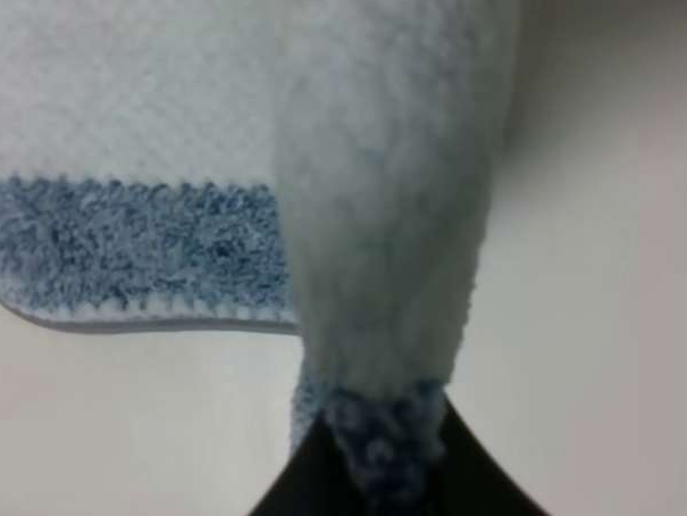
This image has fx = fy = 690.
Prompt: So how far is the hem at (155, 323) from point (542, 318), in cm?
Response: 13.7 centimeters.

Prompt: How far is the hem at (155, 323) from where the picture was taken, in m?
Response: 0.250 meters.

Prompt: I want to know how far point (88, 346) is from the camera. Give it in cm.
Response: 25.6 centimeters.

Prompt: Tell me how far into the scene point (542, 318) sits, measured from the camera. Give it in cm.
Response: 23.7 centimeters.

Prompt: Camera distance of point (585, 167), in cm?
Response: 22.4 centimeters.

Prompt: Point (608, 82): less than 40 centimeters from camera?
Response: Yes.

